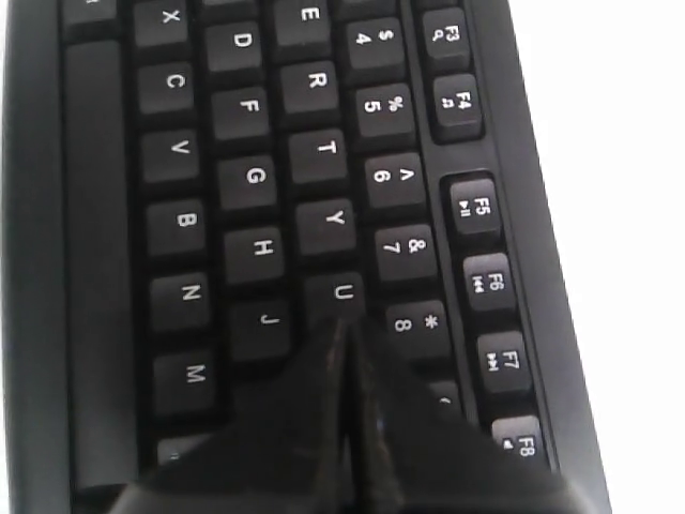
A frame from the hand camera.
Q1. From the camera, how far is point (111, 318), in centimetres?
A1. Looks like 13.2 cm.

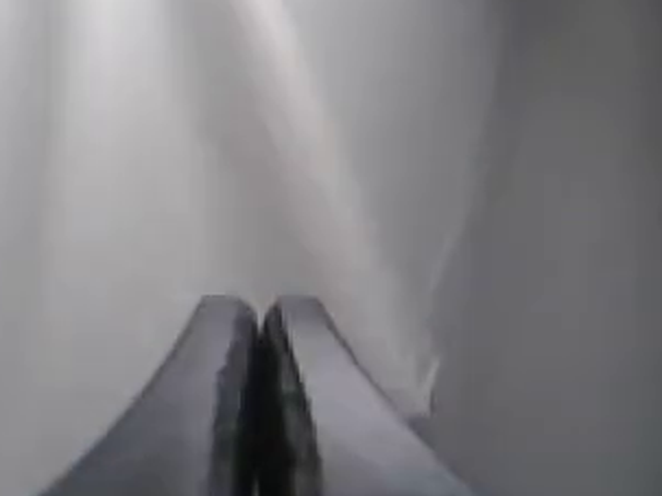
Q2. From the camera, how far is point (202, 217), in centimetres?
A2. Looks like 84.9 cm.

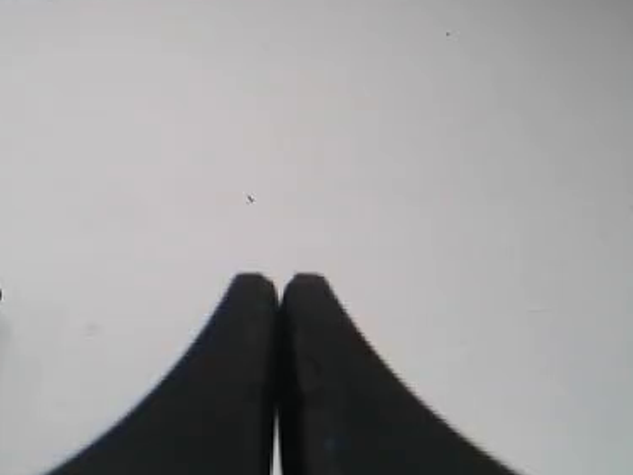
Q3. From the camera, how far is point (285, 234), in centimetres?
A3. Looks like 41.1 cm.

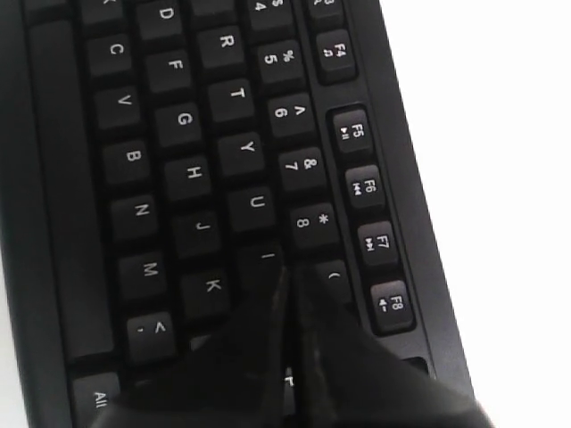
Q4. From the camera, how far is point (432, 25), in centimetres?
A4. Looks like 16.5 cm.

